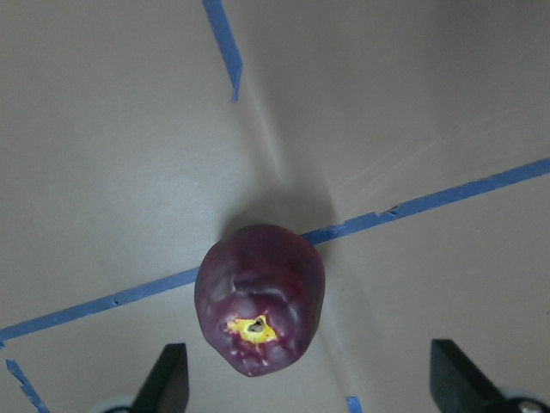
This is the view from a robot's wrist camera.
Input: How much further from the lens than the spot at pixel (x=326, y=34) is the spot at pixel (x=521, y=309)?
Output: 2.2 in, approximately.
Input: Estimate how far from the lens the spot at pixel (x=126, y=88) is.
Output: Approximately 9.1 in.
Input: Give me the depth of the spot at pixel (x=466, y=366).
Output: Somewhere near 4.8 in.
